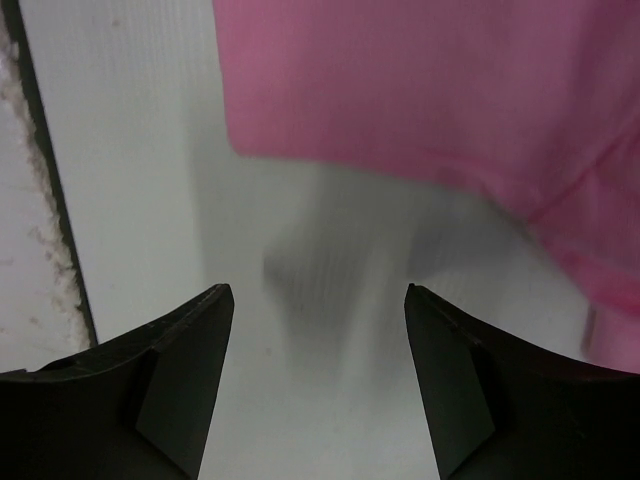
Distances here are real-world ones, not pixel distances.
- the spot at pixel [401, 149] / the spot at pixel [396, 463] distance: 6.6 in.
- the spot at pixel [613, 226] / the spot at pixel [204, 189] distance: 5.6 in.
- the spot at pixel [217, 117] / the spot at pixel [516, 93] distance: 3.9 in.
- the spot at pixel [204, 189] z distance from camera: 6.3 in.
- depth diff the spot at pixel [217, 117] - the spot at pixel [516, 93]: 1.3 in.
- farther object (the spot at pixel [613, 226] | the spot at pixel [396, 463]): The spot at pixel [396, 463].
